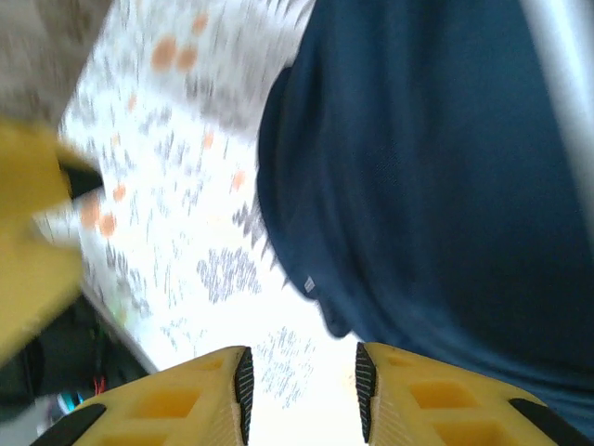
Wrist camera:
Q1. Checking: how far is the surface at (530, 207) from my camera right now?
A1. Roughly 11.9 centimeters.

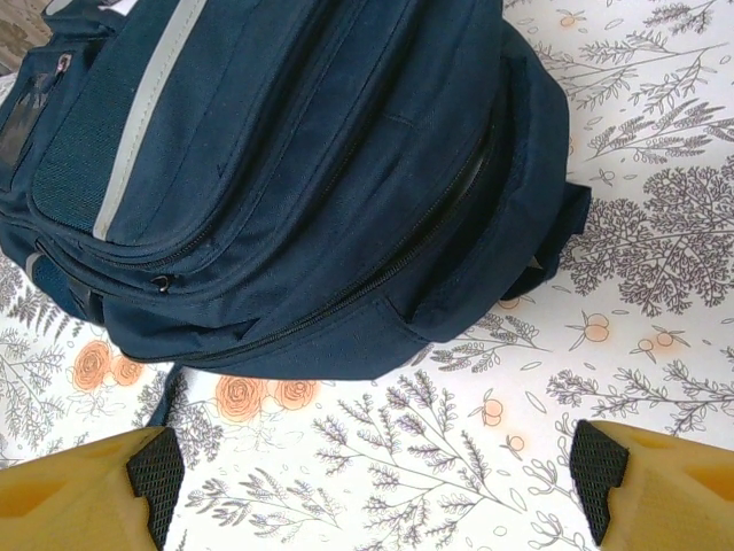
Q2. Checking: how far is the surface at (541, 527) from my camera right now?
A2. Roughly 20.9 centimeters.

